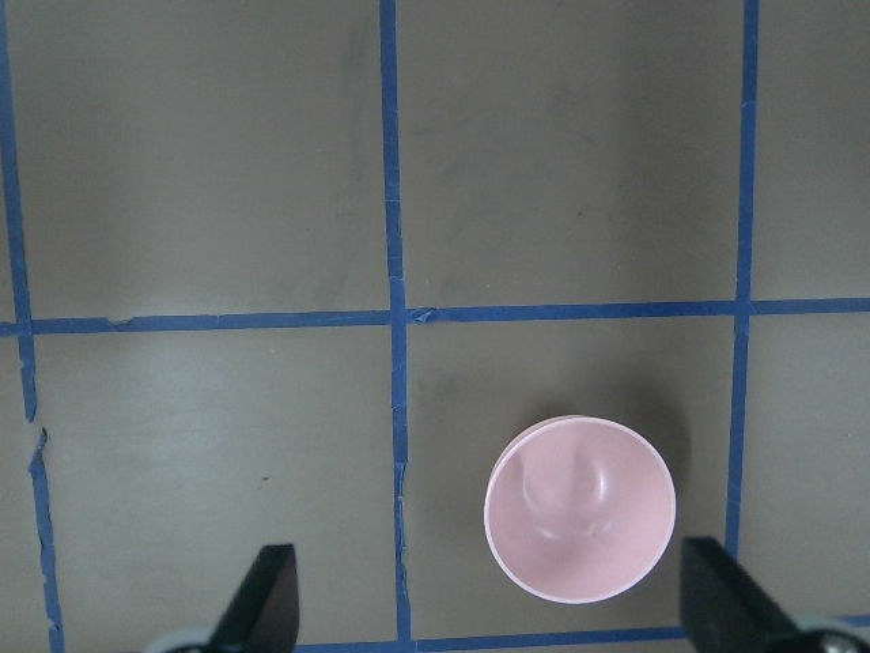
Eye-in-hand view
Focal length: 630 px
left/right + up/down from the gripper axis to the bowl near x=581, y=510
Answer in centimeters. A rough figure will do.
The gripper should go 8 centimetres right and 10 centimetres down.
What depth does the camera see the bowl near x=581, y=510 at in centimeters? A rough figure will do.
I'd say 44 centimetres.
